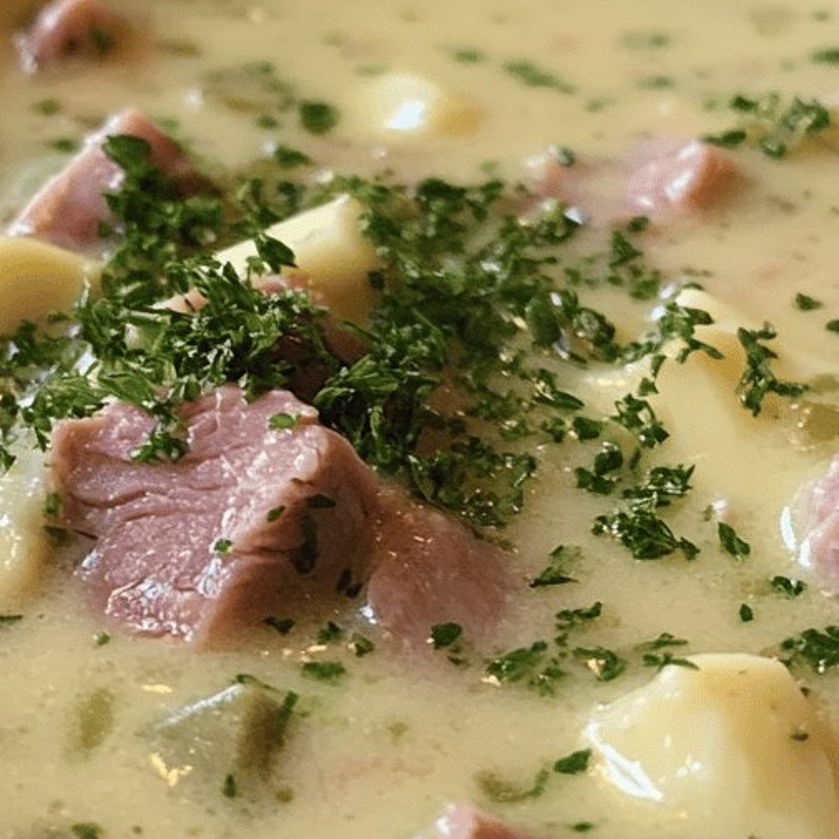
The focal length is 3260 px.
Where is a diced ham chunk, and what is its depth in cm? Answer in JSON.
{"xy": [213, 512], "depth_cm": 27.3}
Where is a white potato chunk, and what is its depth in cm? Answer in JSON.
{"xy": [726, 758], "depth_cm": 25.0}
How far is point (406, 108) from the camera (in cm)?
34.8
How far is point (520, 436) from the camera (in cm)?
29.3
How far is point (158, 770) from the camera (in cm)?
25.6
